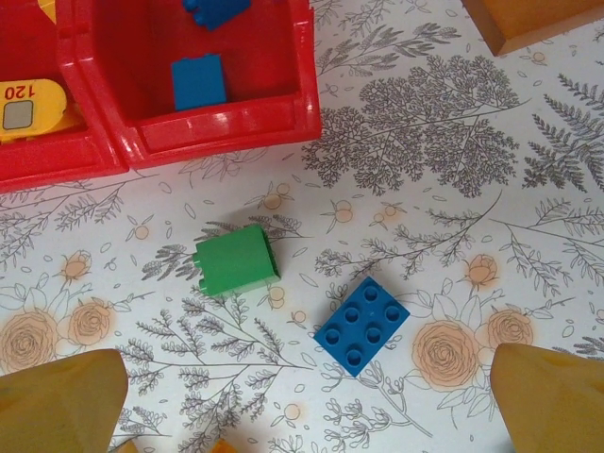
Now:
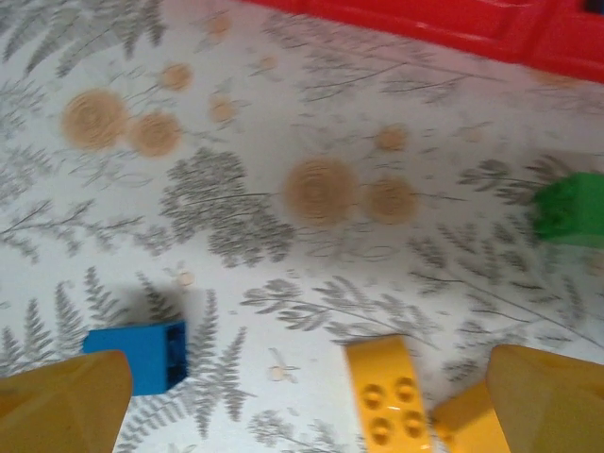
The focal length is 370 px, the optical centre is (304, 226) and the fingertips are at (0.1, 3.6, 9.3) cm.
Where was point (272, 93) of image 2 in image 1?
out of view
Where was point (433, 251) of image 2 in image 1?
[139, 349]
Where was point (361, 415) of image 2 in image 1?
out of view
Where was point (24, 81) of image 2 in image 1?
out of view
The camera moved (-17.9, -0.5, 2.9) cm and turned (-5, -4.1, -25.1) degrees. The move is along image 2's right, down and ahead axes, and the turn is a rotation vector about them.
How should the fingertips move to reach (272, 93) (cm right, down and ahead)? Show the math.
Same point in image 1: out of view, so can't triangulate
Estimated depth ≈ 22.7 cm
Right of the camera = (x − centre x) × depth / focal length = (272 − 304) × 22.7 / 370 = -2.0 cm
Down from the camera = (y − centre y) × depth / focal length = (93 − 226) × 22.7 / 370 = -8.2 cm
From the fingertips = (right, down, depth) − fingertips = (-2.0, -8.2, 22.7) − (0.1, 3.6, 9.3) = (-2.1, -11.8, 13.4) cm
Between the fingers? no
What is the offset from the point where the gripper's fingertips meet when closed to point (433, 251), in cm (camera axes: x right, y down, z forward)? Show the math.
Same point in image 1: (139, 349)
Lens distortion: small
Corrected for the turn = (139, 349) rotated by (5, 4.1, 25.1) degrees = (144, 240)
Disparity in x = 144 − 433 = -289 px
Pixels from centre = 144 − 304 = -160 px
Depth = (focal length × move right − pixels from centre × move ahead) / disparity = (370 × (-17.9) − (-160) × 2.9) / (-289) = (-6623 − (-464)) / (-289) = -6159 / (-289) = 21.3 cm
Right of the camera = (x − centre x) × depth / focal length = (433 − 304) × 21.3 / 370 = 7.4 cm
Down from the camera = (y − centre y) × depth / focal length = (251 − 226) × 21.3 / 370 = 1.4 cm
From the fingertips = (right, down, depth) − fingertips = (7.4, 1.4, 21.3) − (0.1, 3.6, 9.3) = (7.3, -2.2, 12.0) cm
Between the fingers? no
